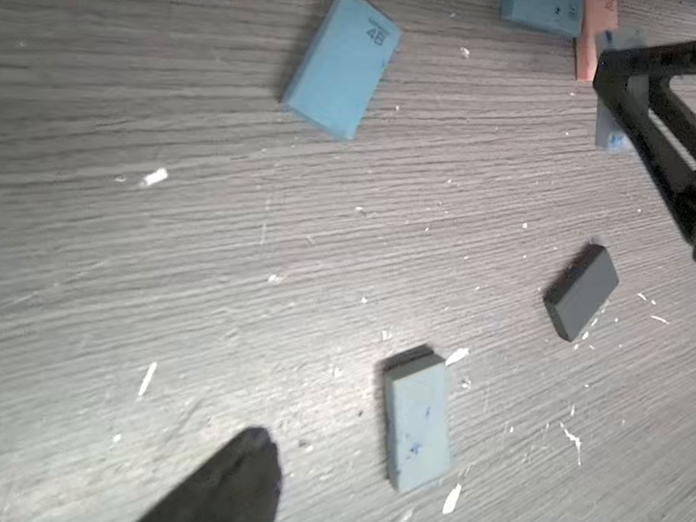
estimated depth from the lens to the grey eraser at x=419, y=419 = 0.23 meters
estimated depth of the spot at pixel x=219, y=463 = 0.10 meters
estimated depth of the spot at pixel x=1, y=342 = 0.18 meters
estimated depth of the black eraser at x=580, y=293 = 0.26 meters
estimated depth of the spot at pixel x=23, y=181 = 0.17 meters
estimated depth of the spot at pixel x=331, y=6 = 0.19 meters
